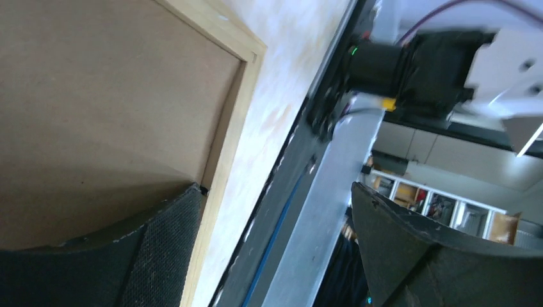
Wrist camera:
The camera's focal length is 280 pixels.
1. Give me the direct distance from the strip at x=221, y=153 to pixel x=444, y=210.
approx. 405.9 cm
2. does the backing board at x=95, y=96 sit closer to the lens than the strip at x=221, y=153 does
Write 1 for yes and 0 for no.
1
3. the depth at pixel x=443, y=162?
approx. 405.4 cm
4. How far away from the viewer does pixel x=444, y=210 sit?
approx. 349.9 cm
5. Depth comparison between pixel x=77, y=66 and pixel x=262, y=144: which is farther?
pixel x=262, y=144
6. I need to know: is pixel x=66, y=188 nearer the camera than pixel x=48, y=260 is? Write 1 for yes and 0 for no.
0
